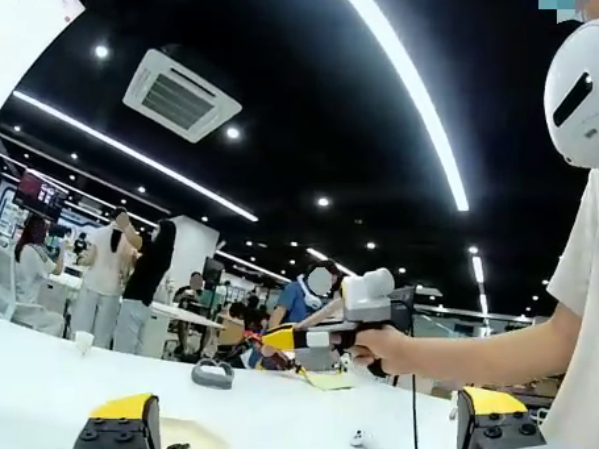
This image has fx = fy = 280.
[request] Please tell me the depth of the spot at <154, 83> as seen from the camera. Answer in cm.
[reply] 186.8
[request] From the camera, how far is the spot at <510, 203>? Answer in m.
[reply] 2.551
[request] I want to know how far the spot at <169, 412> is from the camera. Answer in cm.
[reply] 55.0
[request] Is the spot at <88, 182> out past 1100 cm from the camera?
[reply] No
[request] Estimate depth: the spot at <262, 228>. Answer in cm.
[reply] 544.2
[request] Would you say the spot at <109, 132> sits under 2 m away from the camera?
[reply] No
